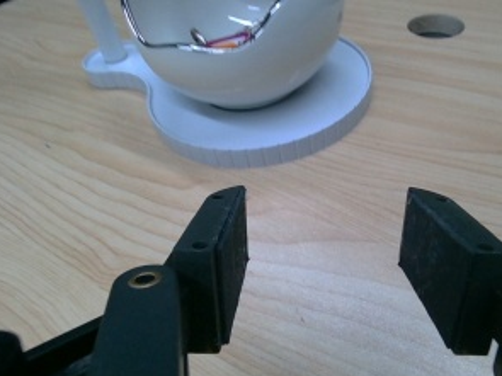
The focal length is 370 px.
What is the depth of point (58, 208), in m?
0.230
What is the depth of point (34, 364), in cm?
6.1
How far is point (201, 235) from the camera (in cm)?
7.9
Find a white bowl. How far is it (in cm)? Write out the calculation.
Location: (239, 77)
Opposite edges: (142, 54), (325, 54)
Span in pixels = 325 − 142 = 183 px
Real span ≈ 10.8 cm
Depth = focal length × real span ÷ span in pixels = 370 × 10.8 ÷ 183 = 21.8 cm
